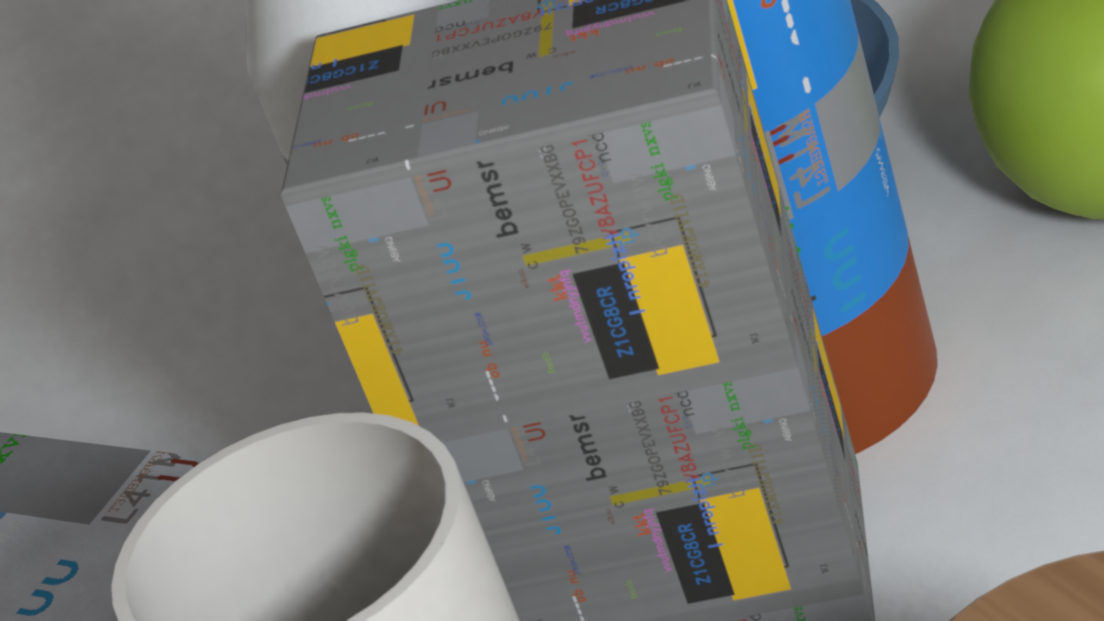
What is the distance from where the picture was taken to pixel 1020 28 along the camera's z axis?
647 mm

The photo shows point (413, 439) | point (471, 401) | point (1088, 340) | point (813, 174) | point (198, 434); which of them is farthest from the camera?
point (198, 434)

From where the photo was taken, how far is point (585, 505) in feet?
1.808

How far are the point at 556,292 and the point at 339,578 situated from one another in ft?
0.273

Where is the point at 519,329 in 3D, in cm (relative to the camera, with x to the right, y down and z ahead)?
(-0.7, 0.4, 52.2)

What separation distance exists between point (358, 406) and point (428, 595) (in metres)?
0.249

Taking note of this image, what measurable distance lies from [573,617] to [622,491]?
0.134 feet

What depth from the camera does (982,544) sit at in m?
0.590

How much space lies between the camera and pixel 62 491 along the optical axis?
2.308ft

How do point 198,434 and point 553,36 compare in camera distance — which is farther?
point 198,434

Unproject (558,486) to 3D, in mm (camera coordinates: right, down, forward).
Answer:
(1, 40, 548)

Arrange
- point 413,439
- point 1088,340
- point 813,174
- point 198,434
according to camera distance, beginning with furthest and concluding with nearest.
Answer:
point 198,434 → point 1088,340 → point 813,174 → point 413,439

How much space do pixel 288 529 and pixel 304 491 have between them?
0.010 metres

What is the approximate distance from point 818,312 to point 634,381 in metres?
0.091

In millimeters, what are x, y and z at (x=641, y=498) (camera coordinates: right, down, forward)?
(20, 43, 549)

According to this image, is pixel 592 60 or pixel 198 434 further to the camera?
pixel 198 434

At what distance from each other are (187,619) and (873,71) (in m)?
0.312

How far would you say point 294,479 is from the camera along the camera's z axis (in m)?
0.523

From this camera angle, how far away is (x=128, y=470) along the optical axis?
0.702m

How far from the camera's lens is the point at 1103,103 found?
0.633m

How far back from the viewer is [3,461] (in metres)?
0.725

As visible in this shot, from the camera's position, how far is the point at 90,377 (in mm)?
768

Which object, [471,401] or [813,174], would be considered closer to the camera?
[471,401]
